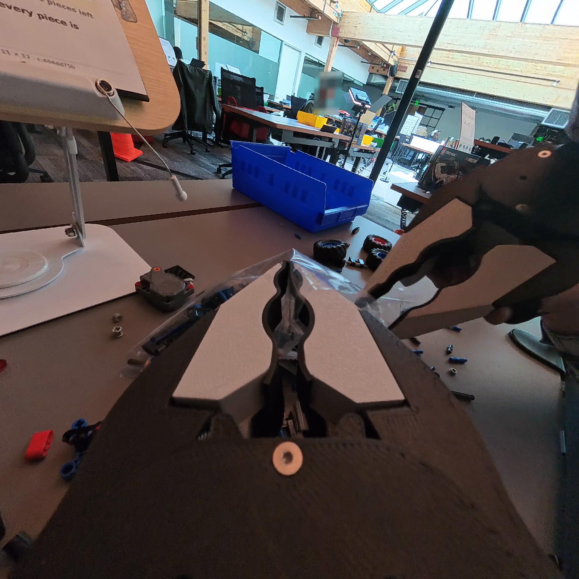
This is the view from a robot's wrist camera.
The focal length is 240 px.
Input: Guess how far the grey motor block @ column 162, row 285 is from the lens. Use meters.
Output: Approx. 0.254m.
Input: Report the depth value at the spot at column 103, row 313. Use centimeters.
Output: Approx. 23.7cm.
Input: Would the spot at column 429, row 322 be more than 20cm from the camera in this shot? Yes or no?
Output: No.
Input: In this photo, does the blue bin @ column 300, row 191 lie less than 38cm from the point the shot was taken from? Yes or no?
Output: No.
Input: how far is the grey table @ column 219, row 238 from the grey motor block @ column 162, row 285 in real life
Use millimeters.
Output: Approx. 171mm.
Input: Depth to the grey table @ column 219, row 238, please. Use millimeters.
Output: Approx. 404mm.
